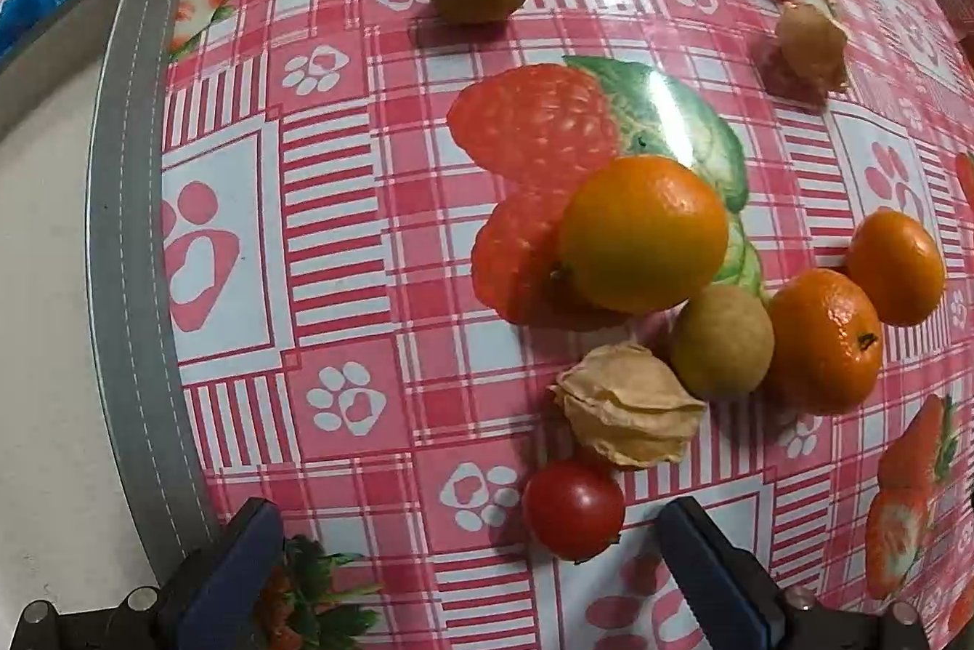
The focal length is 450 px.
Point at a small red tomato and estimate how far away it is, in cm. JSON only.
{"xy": [574, 510], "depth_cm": 8.9}
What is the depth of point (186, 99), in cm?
10.0
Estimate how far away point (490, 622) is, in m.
0.11
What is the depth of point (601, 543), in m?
0.09
